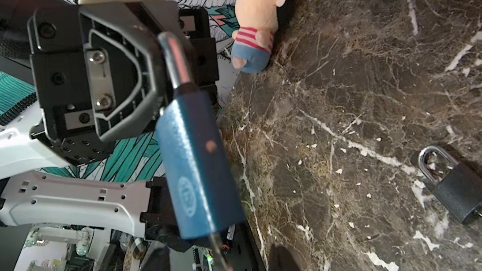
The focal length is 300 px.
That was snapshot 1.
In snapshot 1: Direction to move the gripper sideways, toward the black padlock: right.
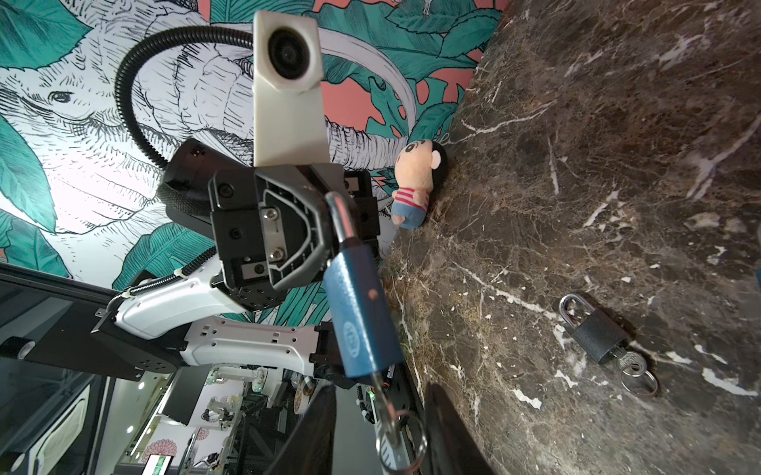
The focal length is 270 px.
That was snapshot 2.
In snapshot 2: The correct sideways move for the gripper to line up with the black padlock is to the right.
